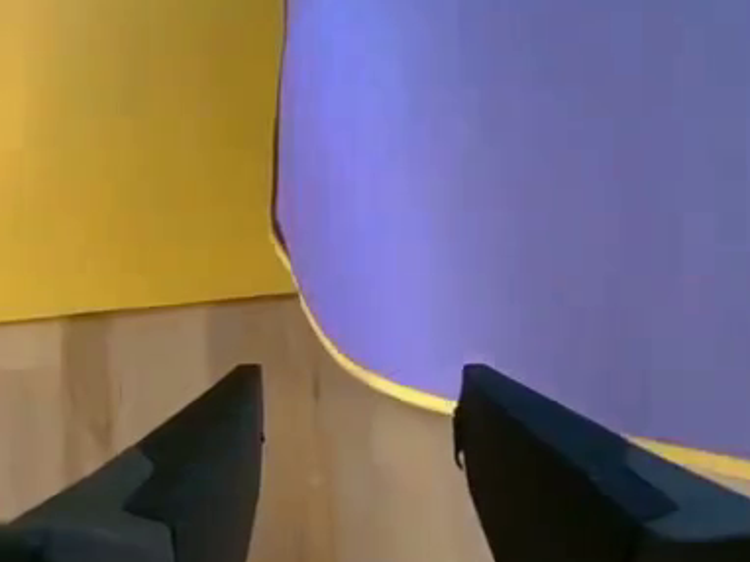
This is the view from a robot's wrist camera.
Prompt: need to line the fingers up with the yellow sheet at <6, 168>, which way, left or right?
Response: Looks like left.

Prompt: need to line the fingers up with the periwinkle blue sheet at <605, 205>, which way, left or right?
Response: Looks like right.

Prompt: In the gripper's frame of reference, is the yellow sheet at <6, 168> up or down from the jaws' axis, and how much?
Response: Move the gripper 0.8 in up.

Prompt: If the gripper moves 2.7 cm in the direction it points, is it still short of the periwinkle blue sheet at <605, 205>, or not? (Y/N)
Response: Y.

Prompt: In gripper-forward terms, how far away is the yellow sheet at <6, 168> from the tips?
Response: Close to 4.0 in.

